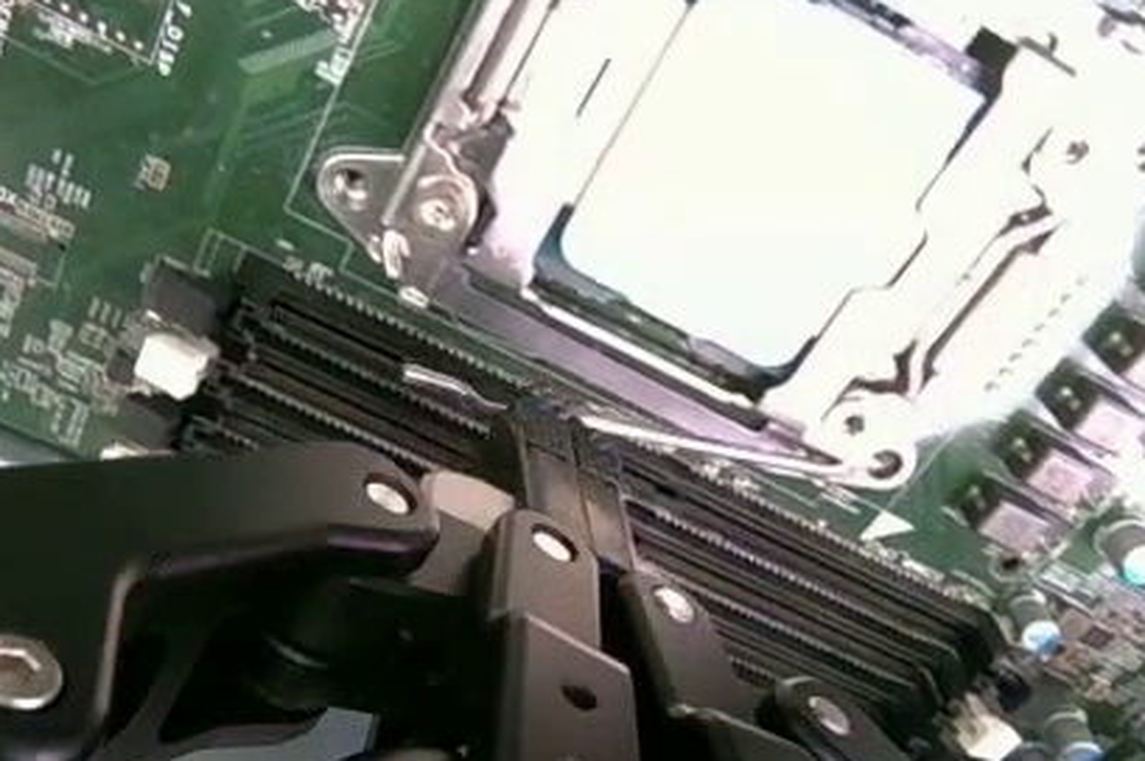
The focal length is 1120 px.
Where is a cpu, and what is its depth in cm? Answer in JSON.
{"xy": [771, 144], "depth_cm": 14.2}
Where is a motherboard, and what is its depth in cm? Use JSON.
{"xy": [71, 46], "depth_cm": 14.7}
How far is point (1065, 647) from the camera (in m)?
0.197
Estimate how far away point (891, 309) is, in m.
0.156
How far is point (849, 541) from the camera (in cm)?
18.7
